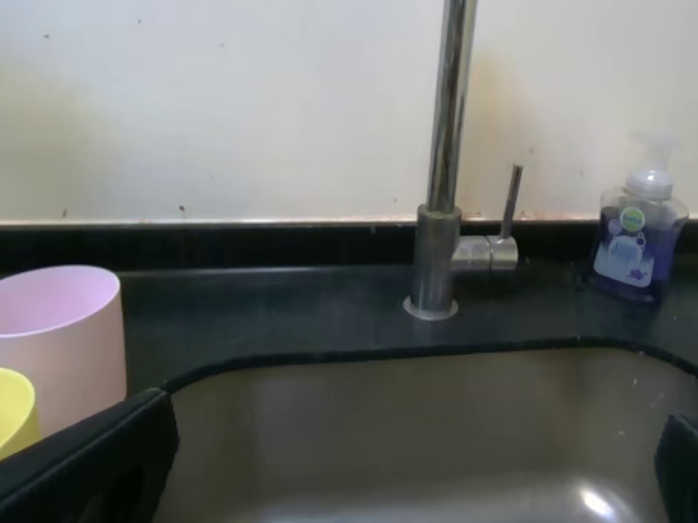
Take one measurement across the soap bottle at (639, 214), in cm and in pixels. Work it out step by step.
Real size ≈ 7.5 cm
Edges: (601, 203), (679, 227)
Size in pixels = √((679 - 601)² + (227 - 203)²) = 82 px
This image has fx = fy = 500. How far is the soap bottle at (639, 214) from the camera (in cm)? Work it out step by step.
Depth = focal length × real size / size in pixels = 500 × 7.5 / 82 = 45.7 cm
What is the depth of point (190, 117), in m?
0.44
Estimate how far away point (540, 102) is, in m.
0.50
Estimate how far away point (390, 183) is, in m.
0.50
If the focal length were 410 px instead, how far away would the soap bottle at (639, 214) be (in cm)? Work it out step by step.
Depth = focal length × real size / size in pixels = 410 × 7.5 / 82 = 37.5 cm
